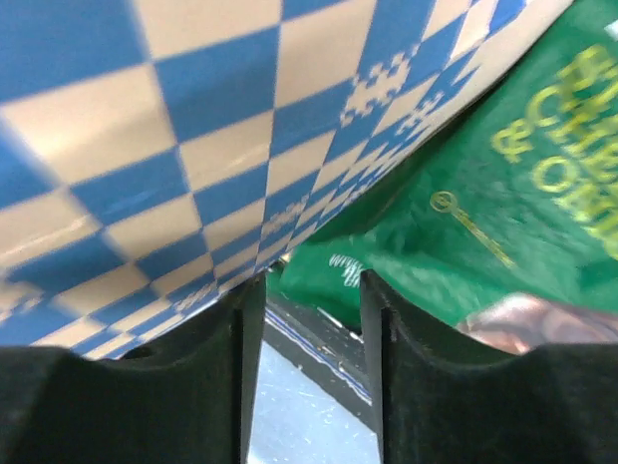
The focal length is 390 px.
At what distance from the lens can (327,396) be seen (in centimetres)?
42.7

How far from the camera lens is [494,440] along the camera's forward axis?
59 millimetres

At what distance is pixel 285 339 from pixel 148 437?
0.354m

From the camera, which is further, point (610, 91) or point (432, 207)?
point (432, 207)

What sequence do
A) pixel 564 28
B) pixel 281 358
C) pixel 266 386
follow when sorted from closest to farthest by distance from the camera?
pixel 564 28, pixel 281 358, pixel 266 386

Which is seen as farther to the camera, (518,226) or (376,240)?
(376,240)

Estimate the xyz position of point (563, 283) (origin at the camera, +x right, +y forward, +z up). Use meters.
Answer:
(0.102, 0.154, -0.021)

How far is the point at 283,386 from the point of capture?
480mm

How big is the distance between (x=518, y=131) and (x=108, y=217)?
133 mm

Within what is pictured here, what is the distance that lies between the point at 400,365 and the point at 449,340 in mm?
18

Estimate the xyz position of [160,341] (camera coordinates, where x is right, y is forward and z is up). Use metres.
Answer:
(-0.031, 0.081, -0.023)

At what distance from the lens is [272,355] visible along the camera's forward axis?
0.448 meters

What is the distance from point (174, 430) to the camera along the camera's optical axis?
74 millimetres

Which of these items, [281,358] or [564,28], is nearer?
[564,28]

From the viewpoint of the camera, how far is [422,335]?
90mm

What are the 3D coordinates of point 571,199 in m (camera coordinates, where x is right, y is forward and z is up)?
(0.094, 0.138, 0.012)

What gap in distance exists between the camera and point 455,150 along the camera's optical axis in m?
0.151

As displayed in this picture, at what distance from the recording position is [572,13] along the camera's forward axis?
0.375 ft

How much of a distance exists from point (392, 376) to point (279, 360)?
1.189 feet

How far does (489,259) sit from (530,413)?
121 millimetres

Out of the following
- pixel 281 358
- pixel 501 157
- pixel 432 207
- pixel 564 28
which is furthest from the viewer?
pixel 281 358

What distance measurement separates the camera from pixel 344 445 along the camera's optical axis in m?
0.478

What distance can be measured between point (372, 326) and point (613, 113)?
0.103 m
